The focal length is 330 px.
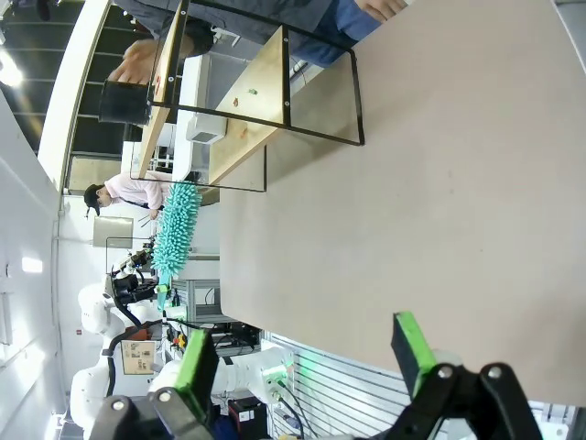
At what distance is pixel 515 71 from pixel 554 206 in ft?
0.571

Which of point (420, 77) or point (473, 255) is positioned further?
point (420, 77)

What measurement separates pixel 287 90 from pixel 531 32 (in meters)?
0.372

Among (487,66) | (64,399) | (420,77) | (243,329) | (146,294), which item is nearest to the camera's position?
(487,66)

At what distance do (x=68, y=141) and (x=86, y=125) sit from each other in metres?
0.425

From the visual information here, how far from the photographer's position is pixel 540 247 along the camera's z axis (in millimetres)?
293

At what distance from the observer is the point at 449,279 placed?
403mm

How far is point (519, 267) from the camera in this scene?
31.5 centimetres

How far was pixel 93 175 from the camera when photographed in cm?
481.2

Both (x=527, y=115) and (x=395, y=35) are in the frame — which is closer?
(x=527, y=115)

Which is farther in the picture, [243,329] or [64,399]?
[64,399]

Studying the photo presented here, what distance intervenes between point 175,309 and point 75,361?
13.572ft

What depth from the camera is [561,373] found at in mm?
247

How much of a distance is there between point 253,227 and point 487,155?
720 millimetres

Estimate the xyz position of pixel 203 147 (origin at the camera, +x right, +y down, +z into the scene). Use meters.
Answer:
(-0.544, -0.480, 1.906)

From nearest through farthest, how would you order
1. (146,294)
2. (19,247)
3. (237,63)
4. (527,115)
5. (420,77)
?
(527,115), (420,77), (146,294), (237,63), (19,247)

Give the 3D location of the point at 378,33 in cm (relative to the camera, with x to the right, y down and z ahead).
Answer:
(15.7, -35.6, 52.2)

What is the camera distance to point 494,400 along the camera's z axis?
0.075 metres

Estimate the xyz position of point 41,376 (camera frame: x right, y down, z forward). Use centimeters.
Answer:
(-356.2, 211.5, 331.6)

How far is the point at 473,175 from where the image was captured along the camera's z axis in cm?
37.4

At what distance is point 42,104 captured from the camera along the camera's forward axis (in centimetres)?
409.9

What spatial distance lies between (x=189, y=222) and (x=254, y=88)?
0.469 meters

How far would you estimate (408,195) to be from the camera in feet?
1.549
